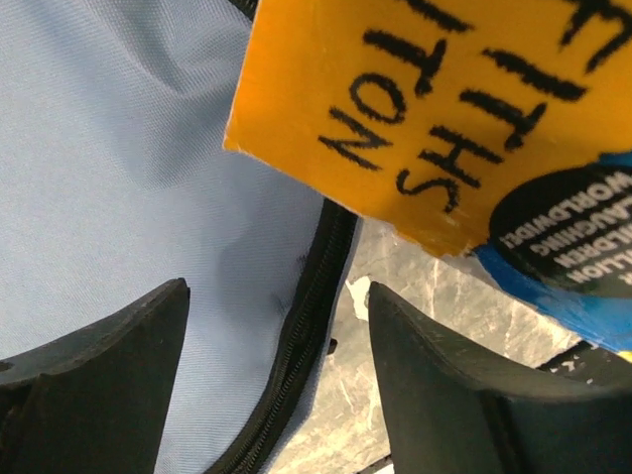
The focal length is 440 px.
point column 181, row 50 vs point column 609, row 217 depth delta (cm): 12
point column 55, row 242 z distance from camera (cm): 19
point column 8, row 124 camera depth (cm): 17
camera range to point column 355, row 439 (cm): 29
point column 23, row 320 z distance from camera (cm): 19
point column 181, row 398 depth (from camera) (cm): 24
